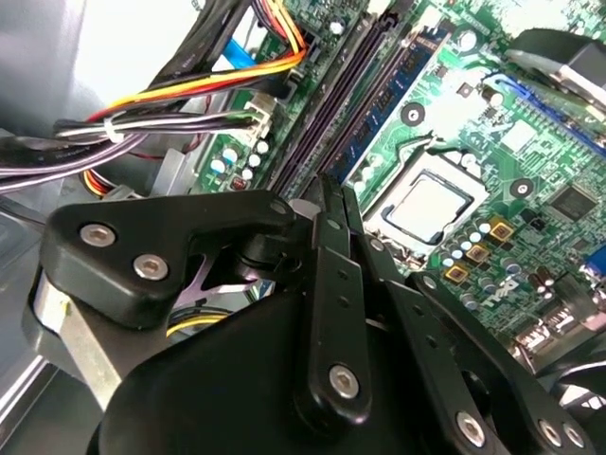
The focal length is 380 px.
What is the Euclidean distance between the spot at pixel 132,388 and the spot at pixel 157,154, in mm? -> The straight-line distance between the spot at pixel 132,388 and the spot at pixel 157,154 is 192 mm.
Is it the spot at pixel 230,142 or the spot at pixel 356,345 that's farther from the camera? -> Looking at the spot at pixel 230,142 and the spot at pixel 356,345, the one further back is the spot at pixel 230,142.
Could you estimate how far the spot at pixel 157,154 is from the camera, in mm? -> The camera depth at the spot at pixel 157,154 is 225 mm.
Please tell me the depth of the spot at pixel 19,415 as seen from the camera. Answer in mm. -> Seen from the camera, the spot at pixel 19,415 lies at a depth of 183 mm.
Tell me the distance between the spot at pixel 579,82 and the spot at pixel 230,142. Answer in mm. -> As the crow flies, the spot at pixel 579,82 to the spot at pixel 230,142 is 150 mm.
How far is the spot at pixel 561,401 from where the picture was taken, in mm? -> The camera sees the spot at pixel 561,401 at a depth of 203 mm.
